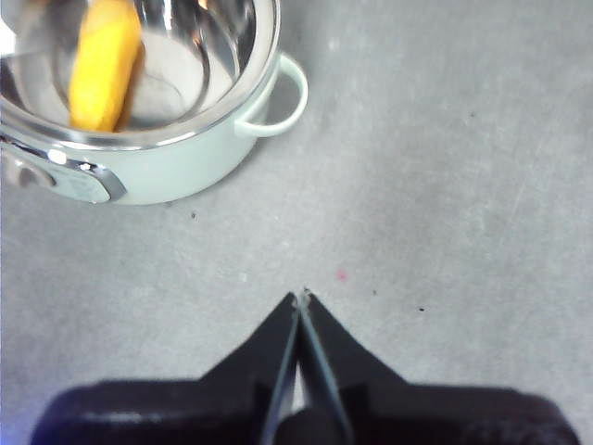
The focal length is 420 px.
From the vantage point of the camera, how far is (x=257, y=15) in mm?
315

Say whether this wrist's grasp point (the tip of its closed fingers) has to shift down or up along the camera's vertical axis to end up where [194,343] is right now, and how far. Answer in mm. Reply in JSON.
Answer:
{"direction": "down", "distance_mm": 85}

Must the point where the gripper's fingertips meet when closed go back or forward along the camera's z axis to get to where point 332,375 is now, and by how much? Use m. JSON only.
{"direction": "back", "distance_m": 0.052}

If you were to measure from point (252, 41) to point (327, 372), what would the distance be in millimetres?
296

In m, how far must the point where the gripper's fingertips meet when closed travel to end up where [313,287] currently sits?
0.286

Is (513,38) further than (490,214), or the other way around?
(513,38)

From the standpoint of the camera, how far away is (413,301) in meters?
0.434

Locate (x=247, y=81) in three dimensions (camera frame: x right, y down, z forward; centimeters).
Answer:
(-4.1, -10.3, 30.8)

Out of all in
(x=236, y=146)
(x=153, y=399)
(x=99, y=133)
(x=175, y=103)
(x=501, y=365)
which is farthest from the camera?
(x=501, y=365)

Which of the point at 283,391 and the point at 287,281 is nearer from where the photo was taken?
the point at 283,391

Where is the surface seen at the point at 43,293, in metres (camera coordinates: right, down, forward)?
(-0.227, 0.063, 0.365)

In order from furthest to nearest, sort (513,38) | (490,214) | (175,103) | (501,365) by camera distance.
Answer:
(513,38), (490,214), (501,365), (175,103)

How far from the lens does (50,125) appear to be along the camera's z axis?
27.1 cm

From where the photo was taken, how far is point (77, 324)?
364 mm

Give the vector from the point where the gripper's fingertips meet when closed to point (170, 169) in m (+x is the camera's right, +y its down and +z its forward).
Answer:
(-0.101, -0.065, 0.183)

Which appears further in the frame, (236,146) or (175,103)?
(175,103)

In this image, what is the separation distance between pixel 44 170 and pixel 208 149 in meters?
0.115

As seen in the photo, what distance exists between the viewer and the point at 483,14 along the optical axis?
1.822 ft

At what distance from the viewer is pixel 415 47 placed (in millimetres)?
518

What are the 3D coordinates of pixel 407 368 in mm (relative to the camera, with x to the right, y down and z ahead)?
(102, 146, 415)

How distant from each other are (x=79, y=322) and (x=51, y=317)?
0.90 inches

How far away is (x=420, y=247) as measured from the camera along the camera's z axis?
45.1 centimetres

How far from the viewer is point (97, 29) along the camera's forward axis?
34.5 cm

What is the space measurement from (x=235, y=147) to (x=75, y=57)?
16.0cm

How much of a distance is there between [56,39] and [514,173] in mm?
495

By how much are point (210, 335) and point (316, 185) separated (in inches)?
7.22

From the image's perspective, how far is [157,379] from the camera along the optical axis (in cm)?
36.7
